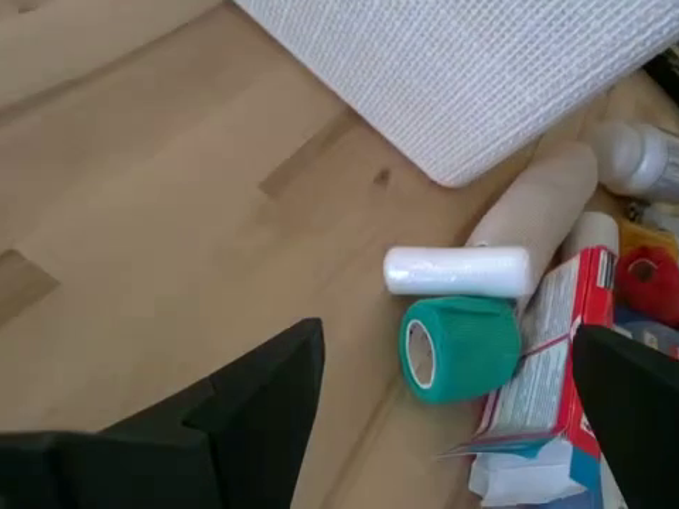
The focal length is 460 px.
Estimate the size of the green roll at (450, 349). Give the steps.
True size ≈ 6.3 cm
Edges: (398, 354), (519, 343)
Apparent size = √((519 − 398)² + (354 − 343)²) = 121 px
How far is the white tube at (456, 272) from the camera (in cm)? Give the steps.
True size ≈ 7.5 cm
Edges: (384, 272), (529, 272)
Apparent size = 529 − 384 = 145 px
Depth = focal length × true size / apparent size = 460 × 7.5 / 145 = 23.8 cm
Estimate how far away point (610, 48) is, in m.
0.20
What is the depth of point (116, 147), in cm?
21.5
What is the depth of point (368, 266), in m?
0.26
